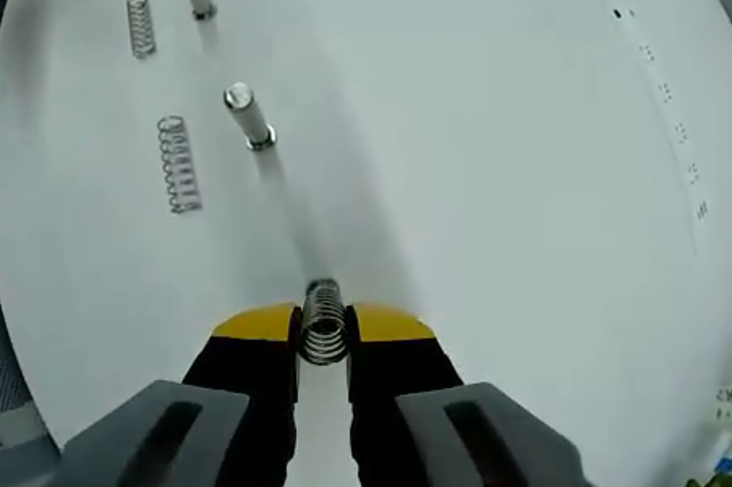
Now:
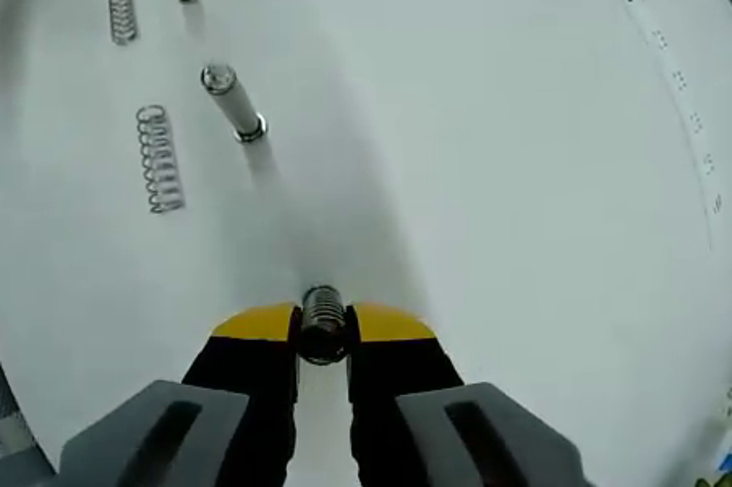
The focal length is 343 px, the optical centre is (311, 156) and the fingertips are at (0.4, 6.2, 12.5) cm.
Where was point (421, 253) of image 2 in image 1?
[416, 256]
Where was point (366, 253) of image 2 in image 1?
[365, 255]
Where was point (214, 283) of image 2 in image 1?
[225, 283]
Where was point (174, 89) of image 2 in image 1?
[190, 101]
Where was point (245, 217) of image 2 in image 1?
[254, 220]
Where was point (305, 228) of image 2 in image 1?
[310, 231]
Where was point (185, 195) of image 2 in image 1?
[201, 198]
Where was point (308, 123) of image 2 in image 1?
[313, 132]
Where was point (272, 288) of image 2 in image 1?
[279, 289]
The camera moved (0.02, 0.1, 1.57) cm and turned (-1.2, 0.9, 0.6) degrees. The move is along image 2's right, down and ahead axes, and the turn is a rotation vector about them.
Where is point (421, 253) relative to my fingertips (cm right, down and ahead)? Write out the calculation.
In image 1: (416, 256)
Lens distortion: small
With the camera's turn undone = (416, 256) rotated by (1.2, -0.9, -0.6) degrees = (411, 247)
Shift in x = 411 - 421 = -10 px
Pixels from centre = 411 - 311 = 100 px
Depth = (focal length * move right - pixels from centre * move ahead) / shift = (343 * 0.02 - 100 * 1.57) / (-10) = (6.86 - 157) / (-10) = -150.14 / (-10) = 15.0 cm
Right of the camera ~ 5.1 cm
Down from the camera ~ 4.5 cm
Offset = (right, down, depth) - fingertips = (5.1, 4.5, 15.0) - (0.4, 6.2, 12.5) = (4.7, -1.7, 2.5) cm
Is that point where the fingertips would close? no
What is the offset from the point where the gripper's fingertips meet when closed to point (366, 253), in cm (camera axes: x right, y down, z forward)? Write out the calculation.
In image 1: (365, 255)
Lens distortion: small
With the camera's turn undone = (365, 255) rotated by (1.2, -0.9, -0.6) degrees = (360, 247)
Shift in x = 360 - 366 = -6 px, too small to triangulate
Depth ~ 14.8 cm
Right of the camera ~ 2.5 cm
Down from the camera ~ 4.3 cm
Offset = (right, down, depth) - fingertips = (2.5, 4.3, 14.8) - (0.4, 6.2, 12.5) = (2.1, -1.9, 2.3) cm
Is that point where the fingertips would close? no
